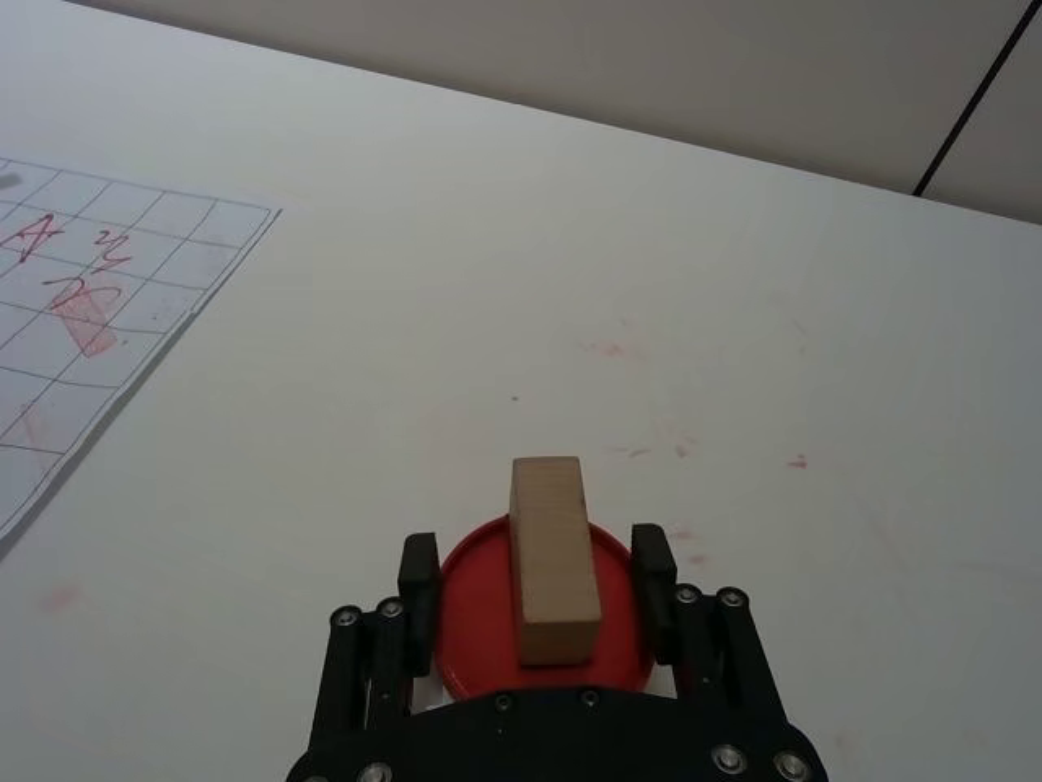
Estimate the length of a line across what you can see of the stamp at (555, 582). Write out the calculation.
Actual size ≈ 5.2 cm
Edges: (546, 456), (562, 665)
Size in the image = √((562 − 546)² + (665 − 456)²) = 210 px
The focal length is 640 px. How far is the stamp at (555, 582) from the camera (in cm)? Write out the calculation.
Depth = focal length × actual size / size in the image = 640 × 5.2 / 210 = 15.8 cm
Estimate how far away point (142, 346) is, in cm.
24.2
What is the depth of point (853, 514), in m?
0.23
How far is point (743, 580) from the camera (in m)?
0.20
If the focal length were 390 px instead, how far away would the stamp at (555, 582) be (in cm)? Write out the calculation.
Depth = focal length × actual size / size in the image = 390 × 5.2 / 210 = 9.7 cm
